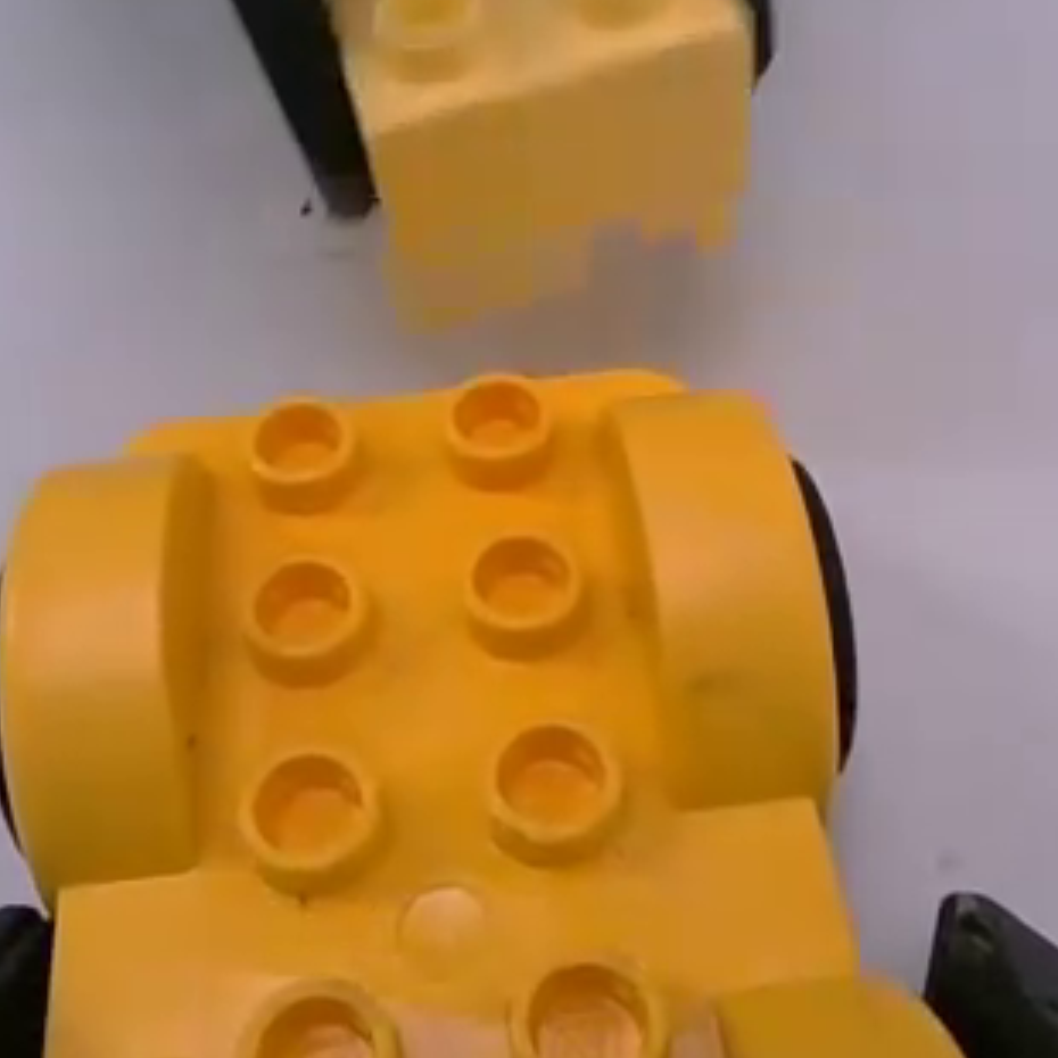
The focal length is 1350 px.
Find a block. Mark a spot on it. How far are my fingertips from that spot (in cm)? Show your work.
Where the fingertips would meet: pixel (491, 977), depth ≈ 9.5 cm
Block: pixel (540, 29), depth ≈ 11.3 cm
Forward = object depth − fingertip depth = 11.3 − 9.5 = 1.8 cm
Right of the fingertips ≈ 0.4 cm
Down from the fingertips ≈ -7.3 cm
Straight-line distance = √(forward² + right² + down²) = √(1.8² + 0.4² + (-7.3)²) = 7.5 cm
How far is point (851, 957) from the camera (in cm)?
8.1
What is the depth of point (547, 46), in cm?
11.1
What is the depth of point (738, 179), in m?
0.12
